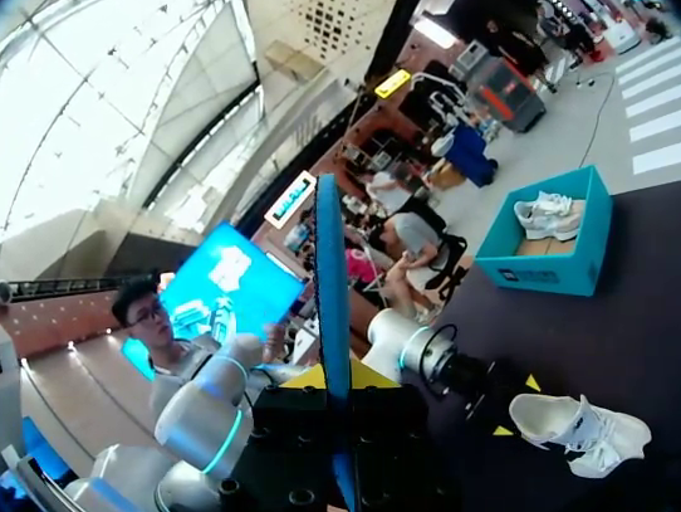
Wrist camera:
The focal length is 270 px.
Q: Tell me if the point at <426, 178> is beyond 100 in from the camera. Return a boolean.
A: True
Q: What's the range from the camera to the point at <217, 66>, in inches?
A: 142.1 in.
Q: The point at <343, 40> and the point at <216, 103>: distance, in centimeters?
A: 304.0 cm.
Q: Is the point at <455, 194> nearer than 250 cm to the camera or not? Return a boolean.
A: False
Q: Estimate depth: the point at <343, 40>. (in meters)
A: 4.393 m.
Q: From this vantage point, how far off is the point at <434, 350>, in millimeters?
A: 463 mm.
